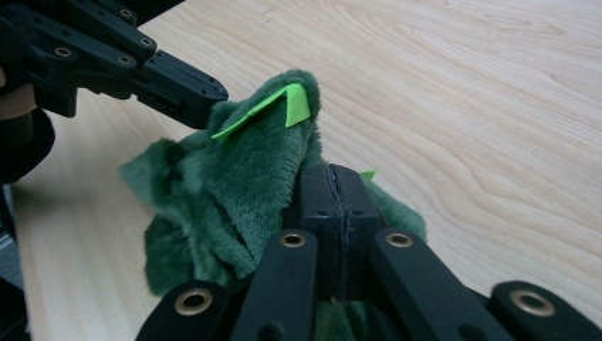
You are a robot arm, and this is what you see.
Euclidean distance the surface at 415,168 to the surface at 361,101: 7.3 cm.
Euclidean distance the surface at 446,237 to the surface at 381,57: 16.8 cm.
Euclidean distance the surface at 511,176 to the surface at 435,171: 4.1 cm.
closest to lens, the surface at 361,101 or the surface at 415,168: The surface at 415,168.
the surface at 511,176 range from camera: 17.5 cm.
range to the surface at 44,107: 15.8 cm.
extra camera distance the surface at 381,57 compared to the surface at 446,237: 10.2 cm.
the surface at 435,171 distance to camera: 18.9 cm.
